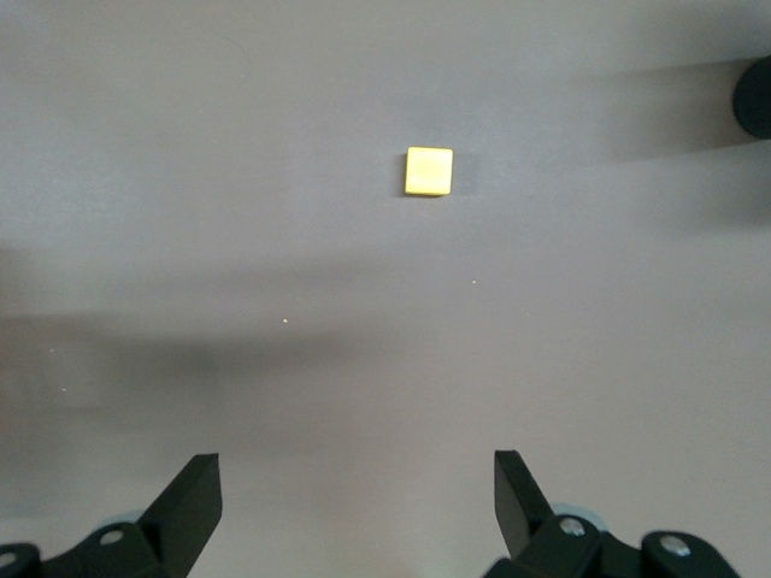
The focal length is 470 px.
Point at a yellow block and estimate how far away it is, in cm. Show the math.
Location: (429, 165)
Edges: (427, 193), (430, 148)
Size in pixels = √((430 - 427)² + (193 - 148)²) = 45 px
Real size ≈ 5.0 cm
Depth = focal length × real size / size in pixels = 470 × 5.0 / 45 = 52.2 cm
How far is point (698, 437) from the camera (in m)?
0.62
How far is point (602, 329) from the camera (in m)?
0.60
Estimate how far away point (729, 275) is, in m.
0.58
